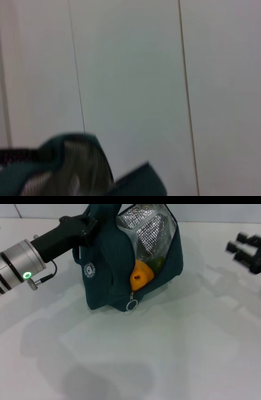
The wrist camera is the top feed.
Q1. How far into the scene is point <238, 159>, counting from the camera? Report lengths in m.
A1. 0.433 m.

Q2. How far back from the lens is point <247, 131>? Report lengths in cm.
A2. 41.6 cm.

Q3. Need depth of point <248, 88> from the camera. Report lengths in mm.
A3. 408 mm.

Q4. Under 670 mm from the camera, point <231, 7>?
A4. Yes.

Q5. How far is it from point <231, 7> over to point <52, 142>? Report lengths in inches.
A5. 14.3 in.

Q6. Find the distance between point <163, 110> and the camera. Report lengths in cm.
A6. 53.0 cm.

